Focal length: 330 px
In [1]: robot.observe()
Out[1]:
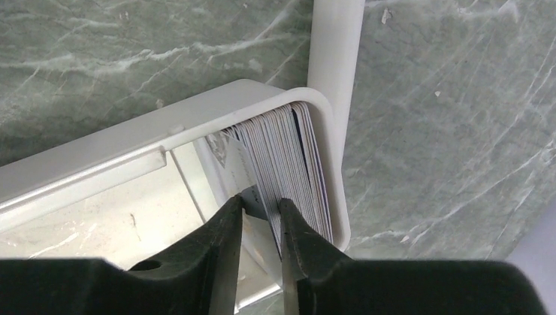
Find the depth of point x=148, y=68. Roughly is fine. 158 mm
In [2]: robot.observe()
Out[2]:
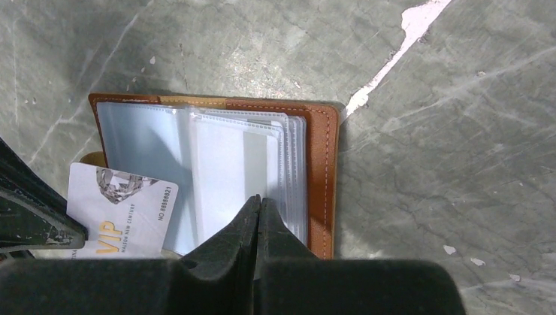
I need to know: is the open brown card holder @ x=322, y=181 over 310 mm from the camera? no
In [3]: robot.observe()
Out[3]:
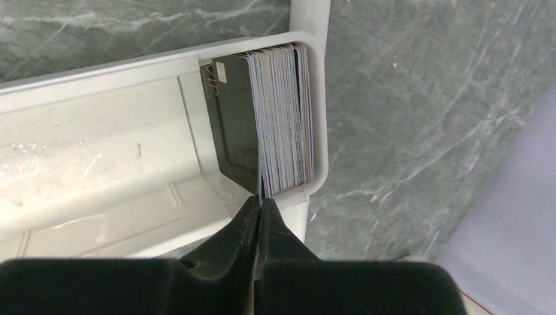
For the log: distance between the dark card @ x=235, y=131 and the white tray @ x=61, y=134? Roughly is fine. 99 mm
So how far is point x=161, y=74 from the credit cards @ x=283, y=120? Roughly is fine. 78 mm
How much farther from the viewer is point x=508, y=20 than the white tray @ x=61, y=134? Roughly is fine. 152 mm
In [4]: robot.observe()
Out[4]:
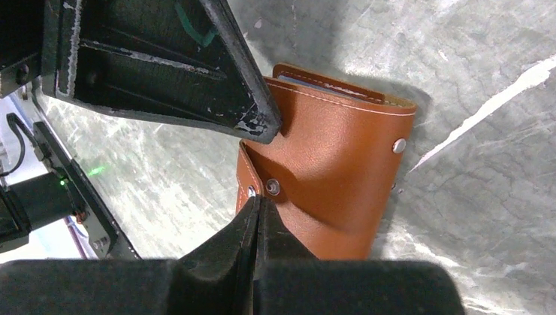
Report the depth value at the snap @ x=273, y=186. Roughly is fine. 157 mm
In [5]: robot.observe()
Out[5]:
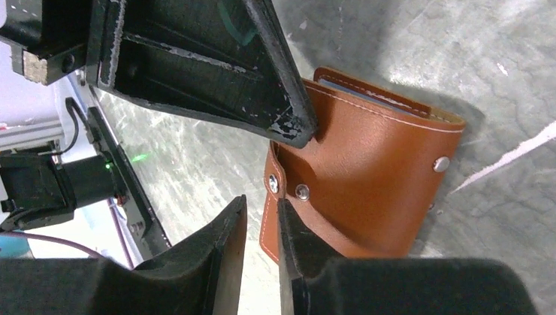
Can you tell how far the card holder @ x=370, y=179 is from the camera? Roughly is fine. 131 mm
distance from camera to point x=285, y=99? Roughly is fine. 128 mm
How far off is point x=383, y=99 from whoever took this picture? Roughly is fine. 135 mm
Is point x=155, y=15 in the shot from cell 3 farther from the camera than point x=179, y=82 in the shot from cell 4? yes
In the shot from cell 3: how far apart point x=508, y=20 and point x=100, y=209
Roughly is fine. 410 mm
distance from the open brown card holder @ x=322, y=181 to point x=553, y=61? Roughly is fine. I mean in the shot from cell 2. 89 mm
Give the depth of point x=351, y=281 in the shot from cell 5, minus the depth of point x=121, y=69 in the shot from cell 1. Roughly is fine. -122 mm
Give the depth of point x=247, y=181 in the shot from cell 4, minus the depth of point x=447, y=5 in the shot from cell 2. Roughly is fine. 48 mm
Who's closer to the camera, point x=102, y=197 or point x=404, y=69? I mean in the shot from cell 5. point x=404, y=69
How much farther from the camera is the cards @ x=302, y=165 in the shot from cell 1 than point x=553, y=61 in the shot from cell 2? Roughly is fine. 41 mm
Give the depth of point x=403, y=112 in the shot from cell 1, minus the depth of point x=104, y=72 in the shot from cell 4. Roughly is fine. 115 mm
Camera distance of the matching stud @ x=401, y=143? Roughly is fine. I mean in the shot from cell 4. 128 mm
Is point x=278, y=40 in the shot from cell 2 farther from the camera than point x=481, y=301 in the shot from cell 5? yes
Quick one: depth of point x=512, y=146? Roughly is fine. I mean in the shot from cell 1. 304 mm
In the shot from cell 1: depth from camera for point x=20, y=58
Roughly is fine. 137 mm
